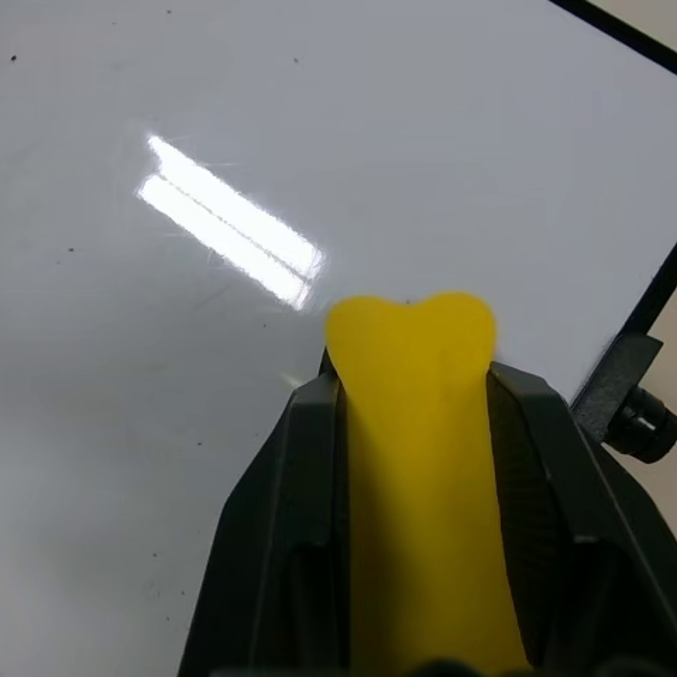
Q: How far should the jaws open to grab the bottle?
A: I don't see a bottle.
